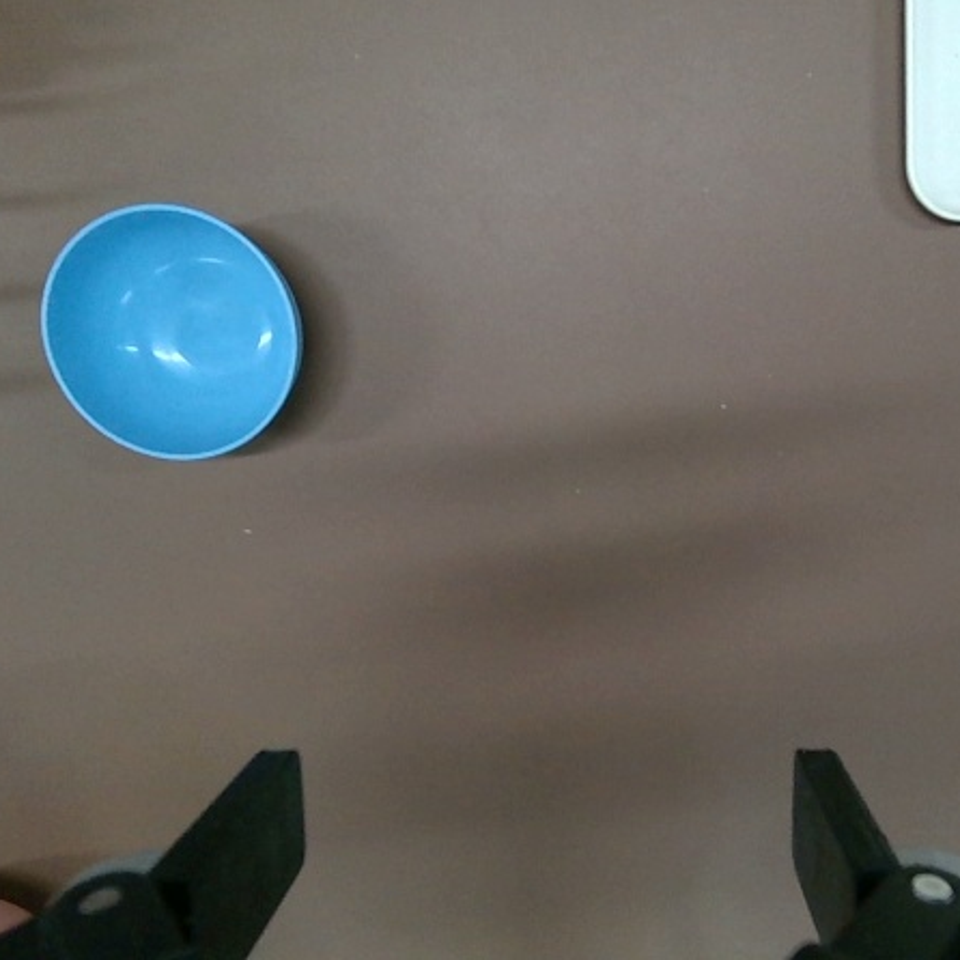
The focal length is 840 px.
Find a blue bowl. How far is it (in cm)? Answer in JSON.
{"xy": [168, 315], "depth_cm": 47.3}
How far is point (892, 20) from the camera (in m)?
0.457
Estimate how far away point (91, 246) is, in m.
0.430
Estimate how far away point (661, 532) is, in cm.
51.5
